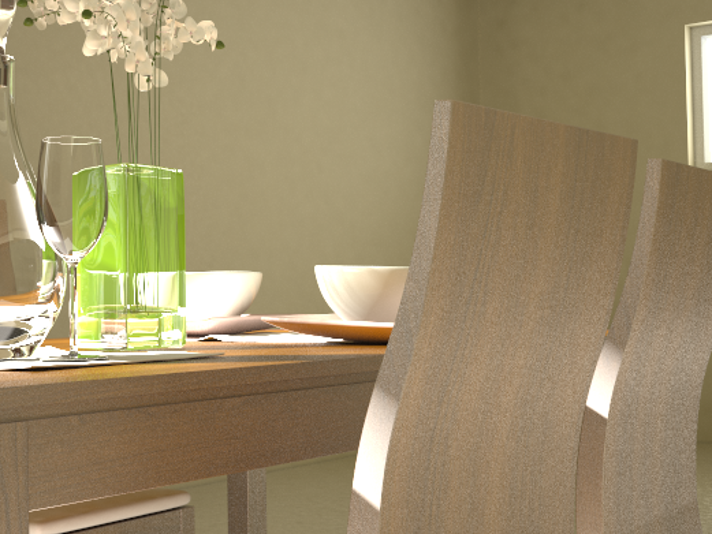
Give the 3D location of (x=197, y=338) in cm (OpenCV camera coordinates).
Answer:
(-26, 12, 200)

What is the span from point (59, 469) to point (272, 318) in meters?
0.71

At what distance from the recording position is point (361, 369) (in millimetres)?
1337

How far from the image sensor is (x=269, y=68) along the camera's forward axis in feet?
19.9

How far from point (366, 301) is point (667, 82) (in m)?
5.69

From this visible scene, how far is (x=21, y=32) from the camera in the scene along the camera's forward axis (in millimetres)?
4872

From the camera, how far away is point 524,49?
7511 millimetres

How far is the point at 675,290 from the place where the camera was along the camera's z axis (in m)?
1.56

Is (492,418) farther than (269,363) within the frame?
No

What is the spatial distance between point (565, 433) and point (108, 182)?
0.72 metres

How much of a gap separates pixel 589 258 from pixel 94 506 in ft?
4.47

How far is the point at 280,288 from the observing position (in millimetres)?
6096

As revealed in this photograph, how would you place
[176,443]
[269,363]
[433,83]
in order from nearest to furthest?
[176,443] < [269,363] < [433,83]

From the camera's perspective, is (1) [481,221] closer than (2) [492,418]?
Yes

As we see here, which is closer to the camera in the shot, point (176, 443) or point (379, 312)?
point (176, 443)

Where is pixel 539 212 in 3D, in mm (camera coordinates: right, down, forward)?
(169, -50, 1115)

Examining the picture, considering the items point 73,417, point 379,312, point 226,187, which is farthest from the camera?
point 226,187

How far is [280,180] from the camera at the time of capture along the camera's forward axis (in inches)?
241

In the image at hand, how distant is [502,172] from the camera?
1.05 m

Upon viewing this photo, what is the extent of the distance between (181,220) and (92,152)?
435 mm

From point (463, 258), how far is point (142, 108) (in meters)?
4.53

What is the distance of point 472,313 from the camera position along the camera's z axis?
1059mm

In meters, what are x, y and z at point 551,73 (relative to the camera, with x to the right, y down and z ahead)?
(1.20, -1.19, 7.40)
